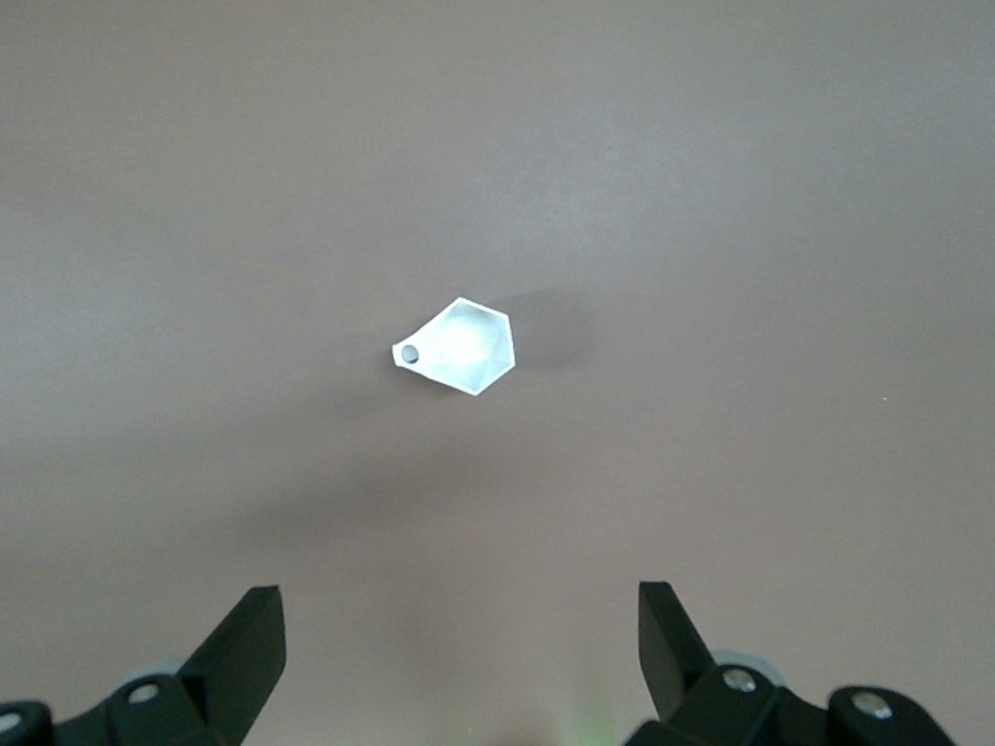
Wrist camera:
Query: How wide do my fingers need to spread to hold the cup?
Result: Roughly 0.101 m.
